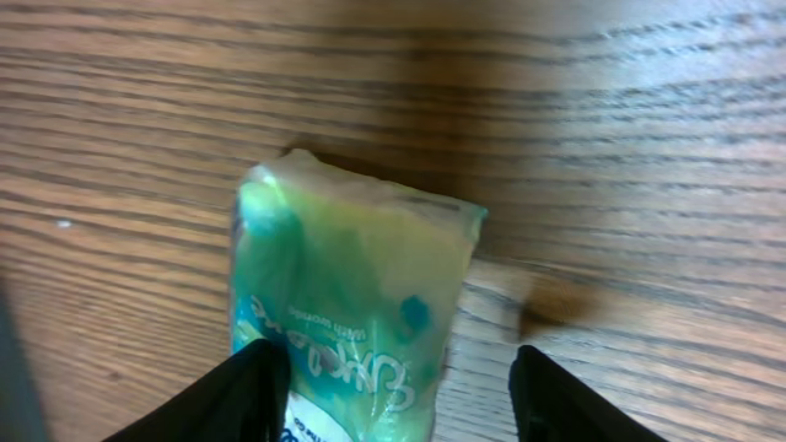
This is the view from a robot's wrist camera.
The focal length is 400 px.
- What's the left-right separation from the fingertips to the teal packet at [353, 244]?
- Just about 0.7 centimeters to the left.
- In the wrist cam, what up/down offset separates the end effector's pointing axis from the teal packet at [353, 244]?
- Jog 3.3 centimeters up.
